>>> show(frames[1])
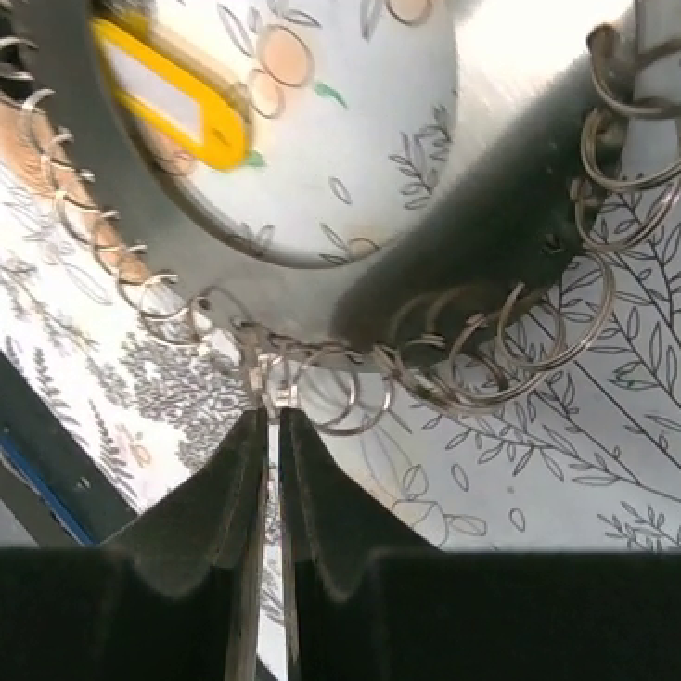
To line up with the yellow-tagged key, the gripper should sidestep left.
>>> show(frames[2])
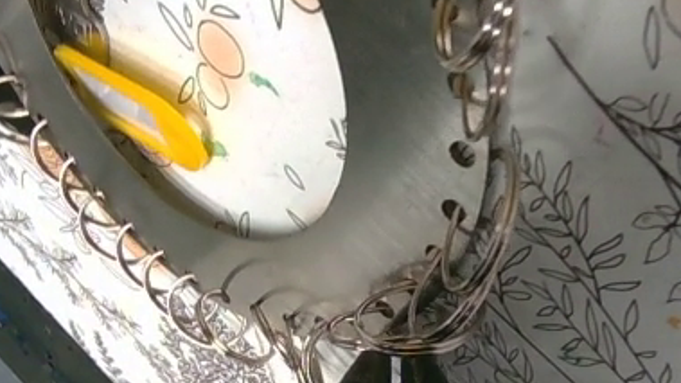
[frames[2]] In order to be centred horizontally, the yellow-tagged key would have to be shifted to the right.
